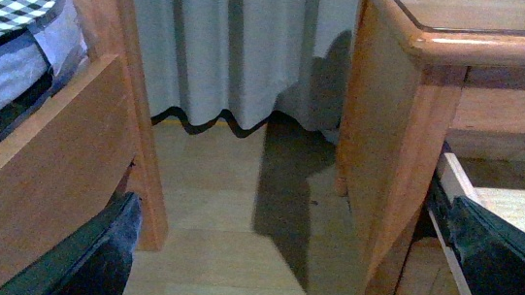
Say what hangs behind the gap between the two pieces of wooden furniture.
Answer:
A pale grey-blue curtain hangs behind the gap.
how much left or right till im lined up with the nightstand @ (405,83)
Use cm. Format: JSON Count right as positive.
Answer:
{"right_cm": 13.1}
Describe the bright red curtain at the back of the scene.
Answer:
The curtain at the back is not red; it is a pale grey-blue with a dark bottom edge.
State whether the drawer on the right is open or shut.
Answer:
The drawer on the right is pulled open.
